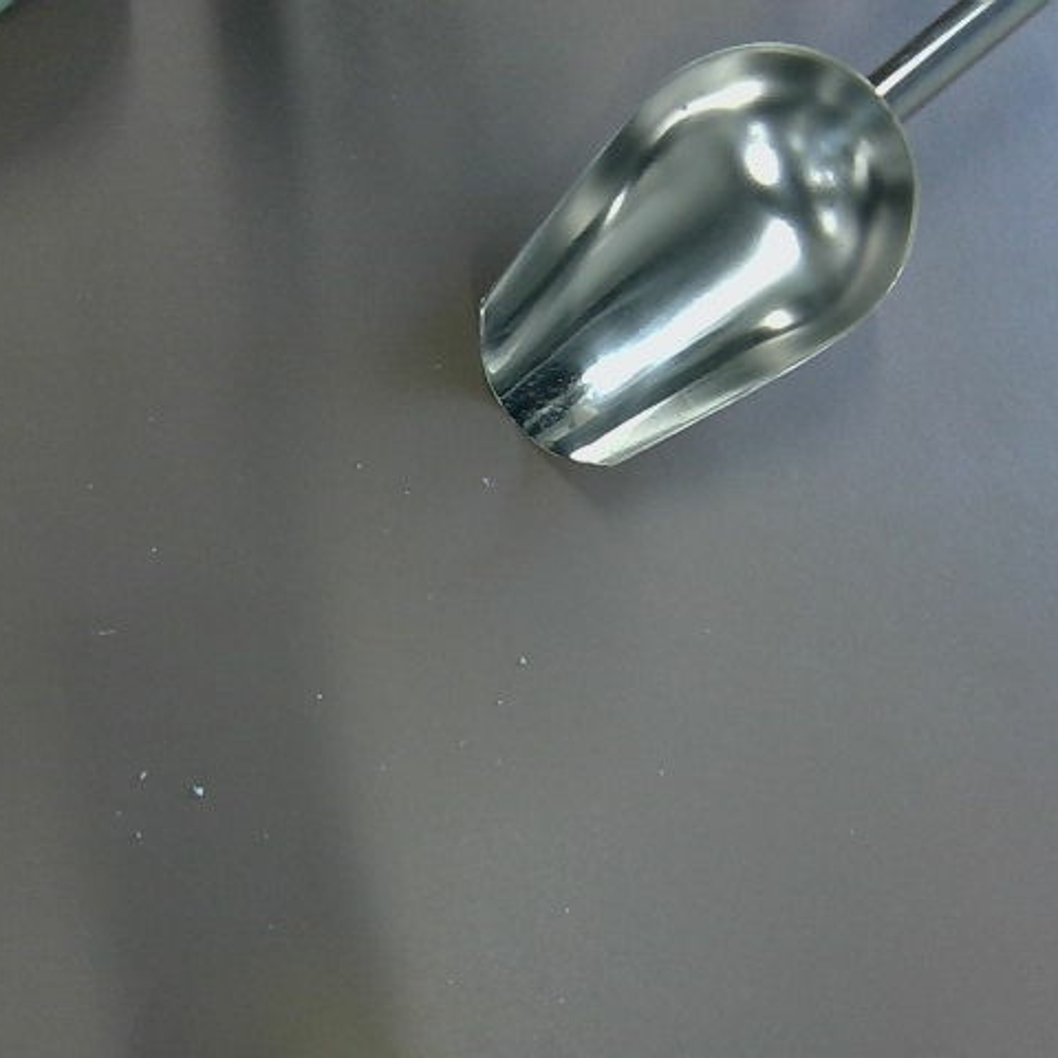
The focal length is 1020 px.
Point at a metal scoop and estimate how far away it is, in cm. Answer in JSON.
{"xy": [699, 252], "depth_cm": 32.9}
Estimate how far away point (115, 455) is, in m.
0.35
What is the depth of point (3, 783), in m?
0.34
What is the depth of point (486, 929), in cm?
34.8
